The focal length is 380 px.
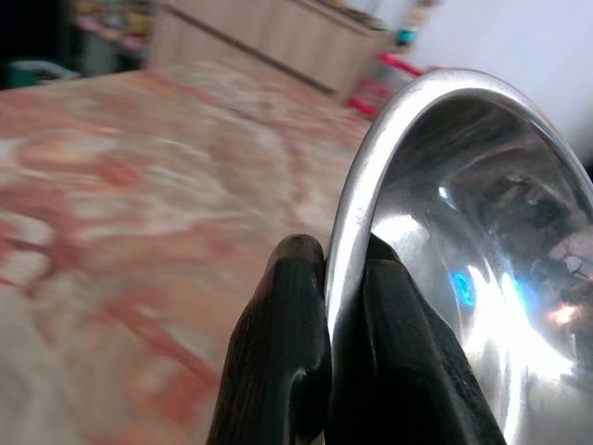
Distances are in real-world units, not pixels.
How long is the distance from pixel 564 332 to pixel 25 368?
0.856 ft

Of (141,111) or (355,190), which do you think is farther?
(141,111)

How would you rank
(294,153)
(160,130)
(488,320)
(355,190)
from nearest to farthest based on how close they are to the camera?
(355,190) < (488,320) < (160,130) < (294,153)

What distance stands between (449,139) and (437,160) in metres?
0.01

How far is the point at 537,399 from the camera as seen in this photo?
6.20 inches

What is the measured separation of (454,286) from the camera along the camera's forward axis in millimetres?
158

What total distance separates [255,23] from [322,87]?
242 mm

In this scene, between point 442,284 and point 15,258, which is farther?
point 15,258

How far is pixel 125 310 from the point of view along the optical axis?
9.63 inches

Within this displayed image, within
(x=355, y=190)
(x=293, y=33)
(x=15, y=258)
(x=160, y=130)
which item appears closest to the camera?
(x=355, y=190)

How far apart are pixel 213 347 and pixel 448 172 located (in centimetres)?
18.6

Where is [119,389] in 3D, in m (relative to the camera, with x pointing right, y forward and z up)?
(-0.100, 0.206, -0.090)

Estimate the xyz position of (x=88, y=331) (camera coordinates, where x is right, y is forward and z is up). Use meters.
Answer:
(-0.127, 0.224, -0.063)

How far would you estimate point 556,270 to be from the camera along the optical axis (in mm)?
160

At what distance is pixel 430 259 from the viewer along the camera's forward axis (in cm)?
15.2

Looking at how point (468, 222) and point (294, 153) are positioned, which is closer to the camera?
point (468, 222)

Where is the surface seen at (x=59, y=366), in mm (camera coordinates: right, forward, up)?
(-131, 202, -76)

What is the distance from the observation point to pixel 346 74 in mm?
980

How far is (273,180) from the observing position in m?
0.47

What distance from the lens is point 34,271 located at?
23.9 cm

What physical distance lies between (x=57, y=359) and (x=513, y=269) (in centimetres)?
23.7

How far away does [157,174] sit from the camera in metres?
0.38

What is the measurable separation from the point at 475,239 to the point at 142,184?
30.0 cm
